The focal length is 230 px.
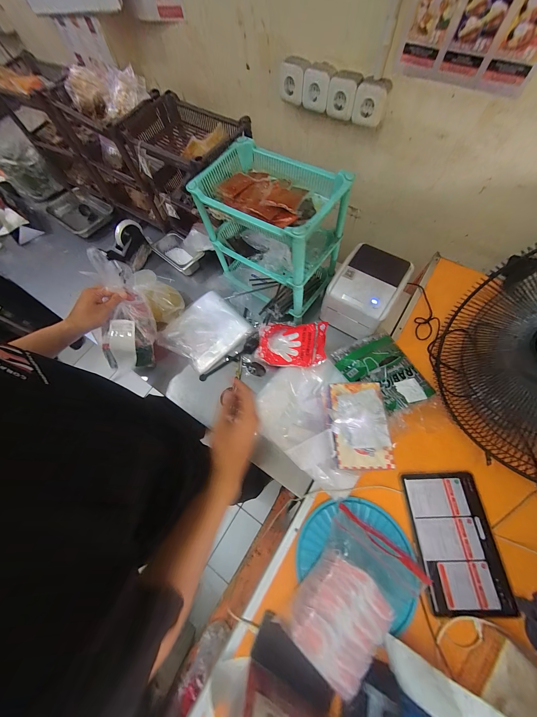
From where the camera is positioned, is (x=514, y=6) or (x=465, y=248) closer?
(x=514, y=6)

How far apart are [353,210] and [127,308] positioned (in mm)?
889

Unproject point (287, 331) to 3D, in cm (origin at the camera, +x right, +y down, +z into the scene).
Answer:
(5.7, -7.9, 68.1)

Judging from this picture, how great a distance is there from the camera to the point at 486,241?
73.7 cm

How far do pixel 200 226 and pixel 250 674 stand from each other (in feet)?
3.434

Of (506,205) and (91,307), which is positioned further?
(506,205)

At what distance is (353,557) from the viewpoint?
43.5 cm

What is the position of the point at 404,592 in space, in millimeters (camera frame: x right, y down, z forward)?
(251, 432, 427)

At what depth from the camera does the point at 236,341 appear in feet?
2.282

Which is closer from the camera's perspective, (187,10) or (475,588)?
(475,588)

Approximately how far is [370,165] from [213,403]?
93.3 centimetres

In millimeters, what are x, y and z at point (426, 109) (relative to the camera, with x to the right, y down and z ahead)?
(408, -644, 598)

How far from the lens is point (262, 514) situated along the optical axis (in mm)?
1237

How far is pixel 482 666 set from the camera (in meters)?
0.409

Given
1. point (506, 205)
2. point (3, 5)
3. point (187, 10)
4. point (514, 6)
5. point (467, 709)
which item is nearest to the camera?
point (467, 709)

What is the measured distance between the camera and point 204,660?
2.510 feet

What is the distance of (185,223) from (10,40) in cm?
150.7

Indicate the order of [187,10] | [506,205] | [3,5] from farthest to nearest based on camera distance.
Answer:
[3,5], [187,10], [506,205]

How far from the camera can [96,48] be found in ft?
2.983

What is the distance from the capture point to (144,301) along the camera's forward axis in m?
0.656

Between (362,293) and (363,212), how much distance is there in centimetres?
51.6

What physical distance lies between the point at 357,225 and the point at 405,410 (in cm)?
76.8

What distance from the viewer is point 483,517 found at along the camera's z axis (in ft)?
1.715
